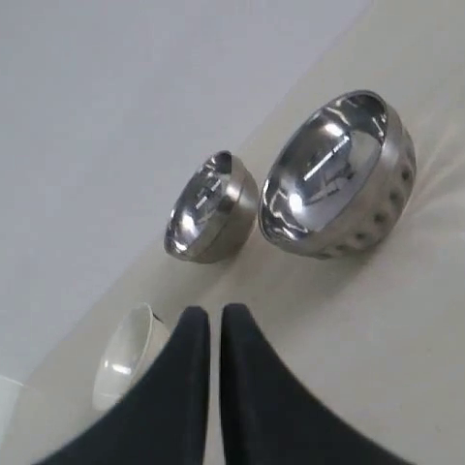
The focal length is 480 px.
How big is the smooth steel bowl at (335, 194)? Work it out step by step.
Real size: about 12.8 cm
Edge pixels: (299, 254), (387, 104)
Size in pixels = sqrt((387 - 299)^2 + (254 - 104)^2) = 174 px
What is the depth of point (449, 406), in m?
0.26
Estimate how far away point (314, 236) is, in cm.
34.7
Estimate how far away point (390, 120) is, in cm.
33.8
